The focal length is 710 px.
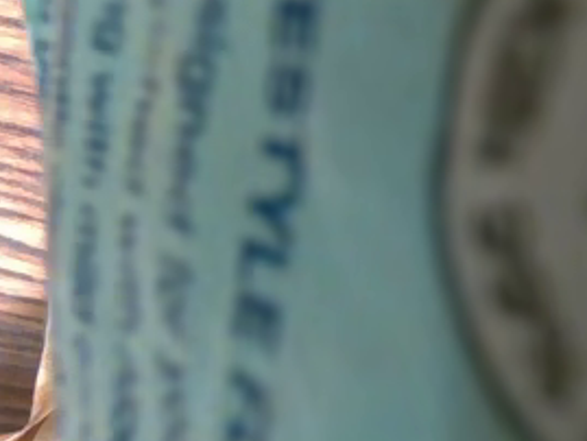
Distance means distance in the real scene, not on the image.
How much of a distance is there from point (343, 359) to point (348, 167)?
0.013 meters

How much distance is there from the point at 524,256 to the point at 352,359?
14 millimetres

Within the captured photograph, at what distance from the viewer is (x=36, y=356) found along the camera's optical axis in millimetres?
139

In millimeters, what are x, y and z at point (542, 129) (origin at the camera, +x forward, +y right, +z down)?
(41, 15, -5)

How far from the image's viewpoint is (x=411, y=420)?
1.84 inches

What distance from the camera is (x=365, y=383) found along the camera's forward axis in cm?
4.8

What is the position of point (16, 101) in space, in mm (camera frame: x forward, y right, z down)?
(129, -47, -21)

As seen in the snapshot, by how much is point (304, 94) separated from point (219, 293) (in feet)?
0.054

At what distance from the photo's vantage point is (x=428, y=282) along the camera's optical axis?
0.045 metres

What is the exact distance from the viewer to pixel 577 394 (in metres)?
0.042

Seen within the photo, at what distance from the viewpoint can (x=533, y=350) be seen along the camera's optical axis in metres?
0.043

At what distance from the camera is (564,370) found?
4.2cm

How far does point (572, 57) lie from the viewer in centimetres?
4.0

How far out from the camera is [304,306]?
0.050 metres

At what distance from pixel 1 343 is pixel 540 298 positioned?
0.389ft

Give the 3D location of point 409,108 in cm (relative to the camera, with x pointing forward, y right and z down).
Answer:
(4.5, 0.8, -0.7)

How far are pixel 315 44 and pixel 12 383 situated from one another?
113 mm
